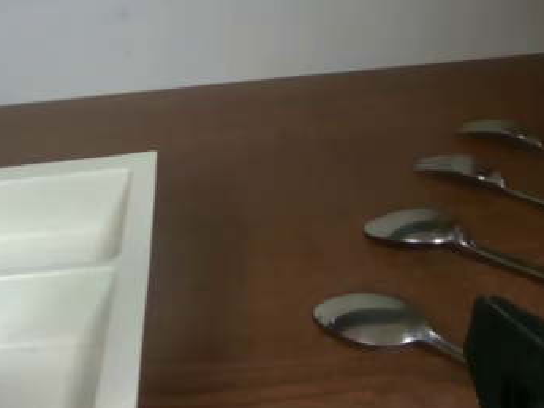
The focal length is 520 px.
tool tip to the shiny metal spoon at 372,320 along axis	161 millimeters
the shiny metal spoon at 372,320 vertical displacement from gripper boresight, wrist camera	down by 159 millimeters
lateral correction for the shiny metal spoon at 372,320	right
